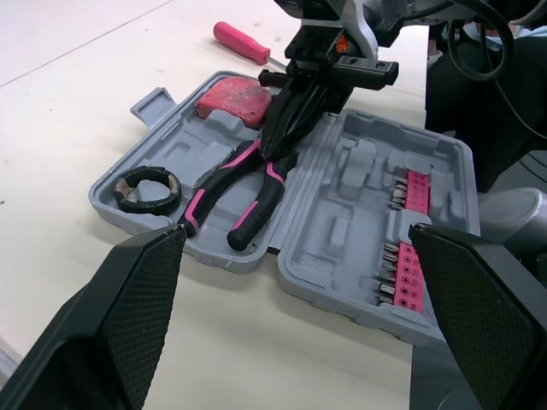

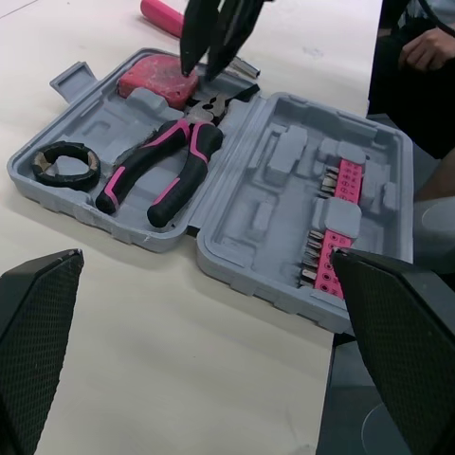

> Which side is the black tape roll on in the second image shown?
Left
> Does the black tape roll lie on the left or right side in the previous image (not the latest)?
Left
